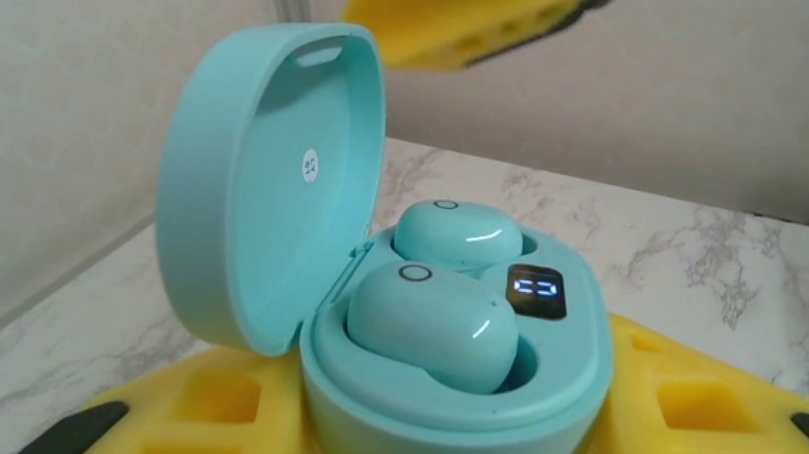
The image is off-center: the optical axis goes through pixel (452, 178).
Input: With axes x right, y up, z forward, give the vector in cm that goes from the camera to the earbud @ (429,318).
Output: (-0.3, -1.6, 6.2)
